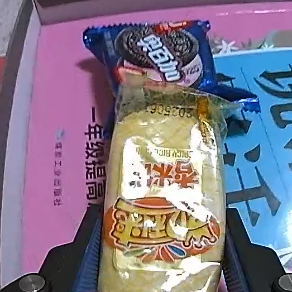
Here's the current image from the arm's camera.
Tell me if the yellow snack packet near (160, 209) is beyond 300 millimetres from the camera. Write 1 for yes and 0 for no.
0
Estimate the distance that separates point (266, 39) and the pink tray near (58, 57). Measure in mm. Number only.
125
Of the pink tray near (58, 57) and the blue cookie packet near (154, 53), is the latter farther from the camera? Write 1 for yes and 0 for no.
0
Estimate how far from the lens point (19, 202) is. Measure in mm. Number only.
144
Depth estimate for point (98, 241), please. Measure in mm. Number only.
108
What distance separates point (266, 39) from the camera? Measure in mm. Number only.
195
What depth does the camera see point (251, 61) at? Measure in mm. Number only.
186
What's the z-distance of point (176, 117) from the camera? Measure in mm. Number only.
128
